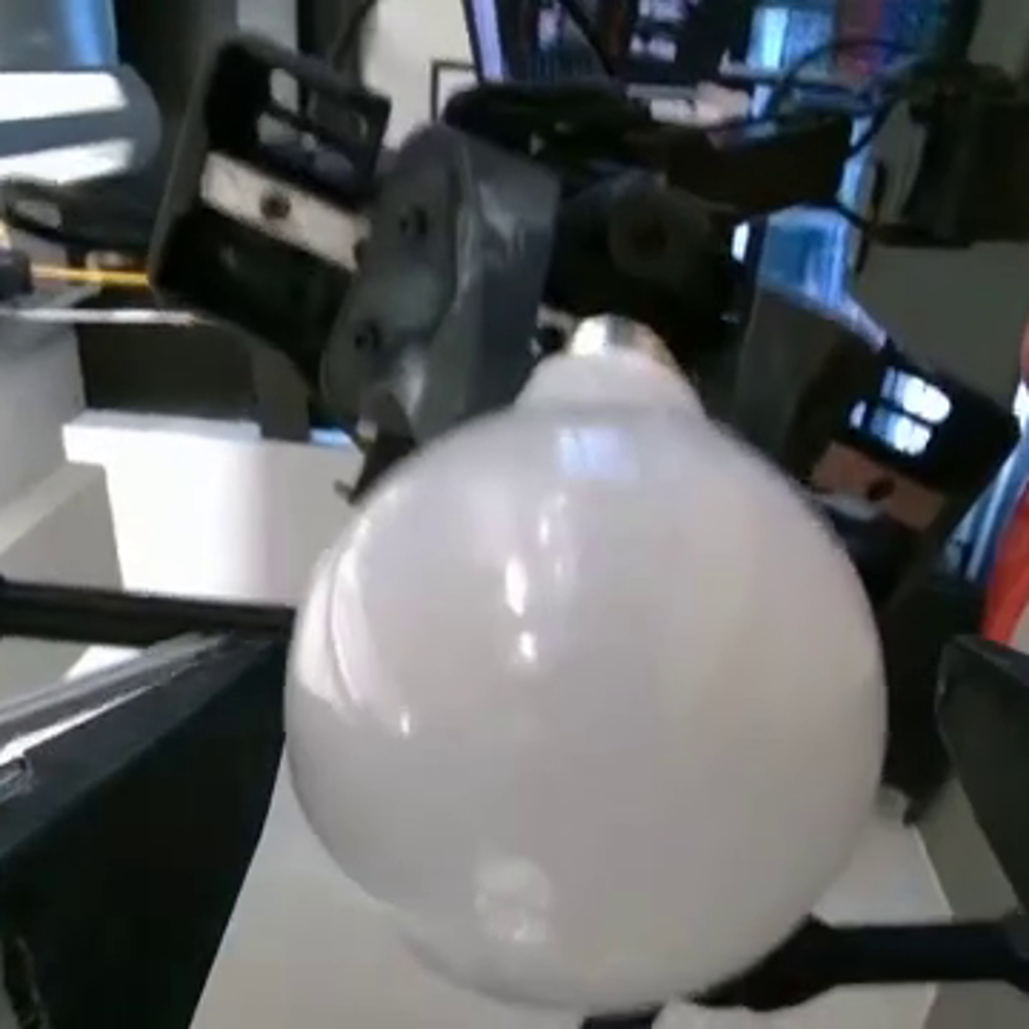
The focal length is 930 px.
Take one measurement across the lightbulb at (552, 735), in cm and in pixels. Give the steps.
Real size ~ 5.4 cm
Endpoints: (372, 893), (809, 512)
Size in the image = sqrt((809 - 372)**2 + (893 - 512)**2) = 580 px
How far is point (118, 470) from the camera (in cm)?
350.8
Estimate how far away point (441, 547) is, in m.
0.082
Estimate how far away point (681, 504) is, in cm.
8.3
